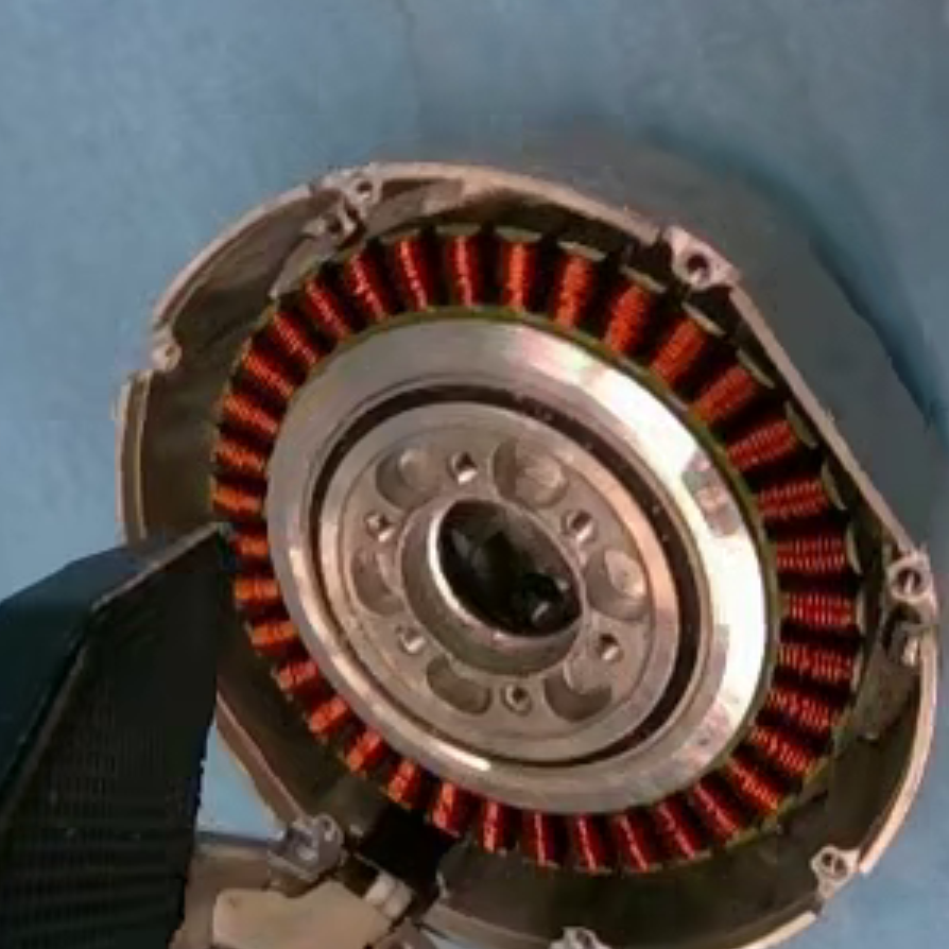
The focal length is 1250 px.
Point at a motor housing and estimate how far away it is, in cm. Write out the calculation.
Pixel: (527, 565)
Endpoints: (368, 164), (759, 945)
Size in the image = √((759 − 368)² + (945 − 164)²) = 873 px
Real size ≈ 10.0 cm
Distance = focal length × real size / size in the image = 1250 × 10.0 / 873 = 14.3 cm
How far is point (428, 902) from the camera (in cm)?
16.1
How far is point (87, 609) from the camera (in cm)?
7.8
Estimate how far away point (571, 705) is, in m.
0.145
